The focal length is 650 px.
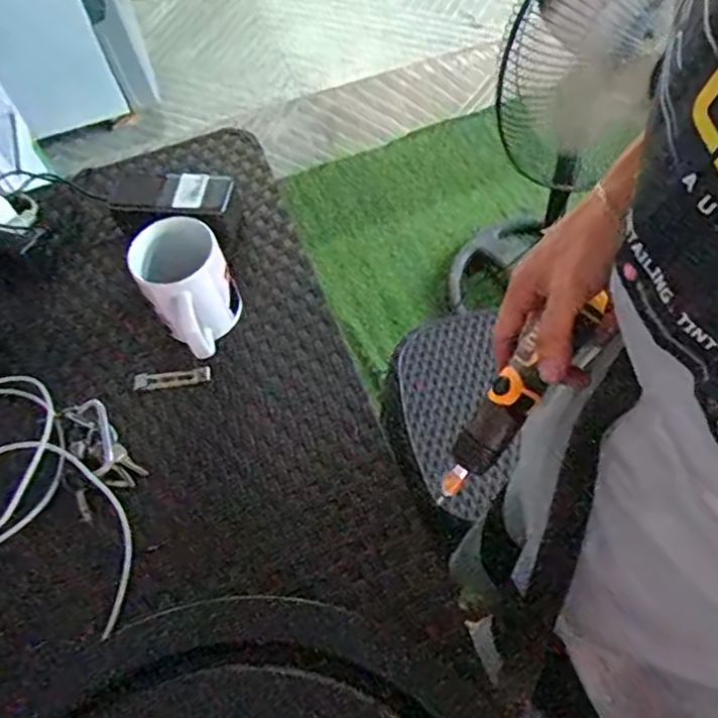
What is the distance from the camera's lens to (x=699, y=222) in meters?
0.243

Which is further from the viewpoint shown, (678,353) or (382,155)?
(382,155)

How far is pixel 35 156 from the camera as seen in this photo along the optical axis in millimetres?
1288

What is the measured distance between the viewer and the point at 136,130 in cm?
145.3

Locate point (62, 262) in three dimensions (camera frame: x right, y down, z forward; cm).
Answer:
(-31.8, -10.3, 69.2)

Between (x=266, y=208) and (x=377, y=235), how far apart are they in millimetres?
883

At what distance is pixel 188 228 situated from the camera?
23.53 inches

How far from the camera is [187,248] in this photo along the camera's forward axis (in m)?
0.588

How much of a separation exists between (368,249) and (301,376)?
0.995m

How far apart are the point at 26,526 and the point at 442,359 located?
0.554 meters

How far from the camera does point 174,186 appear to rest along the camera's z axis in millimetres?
679

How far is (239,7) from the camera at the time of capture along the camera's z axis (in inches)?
67.87

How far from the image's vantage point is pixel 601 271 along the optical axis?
1.288 feet

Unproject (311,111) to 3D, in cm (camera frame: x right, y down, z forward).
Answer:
(-11.7, -60.7, 158.2)

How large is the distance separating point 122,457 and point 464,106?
56.59 inches

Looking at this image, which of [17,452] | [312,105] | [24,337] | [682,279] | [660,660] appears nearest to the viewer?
[682,279]

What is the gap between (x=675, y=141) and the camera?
247mm

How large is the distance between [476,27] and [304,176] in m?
0.610

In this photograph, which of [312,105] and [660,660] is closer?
[660,660]

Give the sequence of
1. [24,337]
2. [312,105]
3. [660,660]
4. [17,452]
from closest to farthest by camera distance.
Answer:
[660,660] < [17,452] < [24,337] < [312,105]

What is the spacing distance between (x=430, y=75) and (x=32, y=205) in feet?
3.817

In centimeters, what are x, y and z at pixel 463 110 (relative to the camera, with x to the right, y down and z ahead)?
(27.7, -65.9, 171.0)

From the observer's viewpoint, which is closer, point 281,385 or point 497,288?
point 281,385
